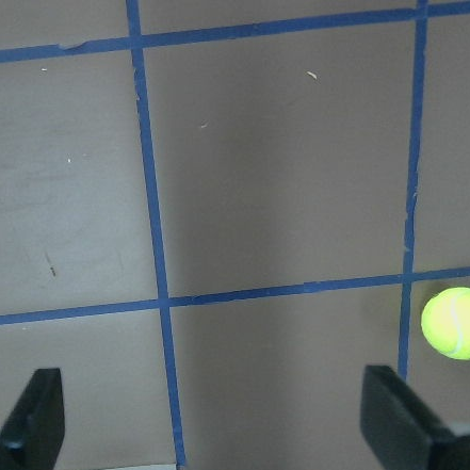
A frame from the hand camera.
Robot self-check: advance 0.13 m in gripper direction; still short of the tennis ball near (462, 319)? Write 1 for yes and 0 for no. 1
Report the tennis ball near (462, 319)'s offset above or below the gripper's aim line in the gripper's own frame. Shift 0.077 m down.
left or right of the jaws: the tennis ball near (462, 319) I'd say right.
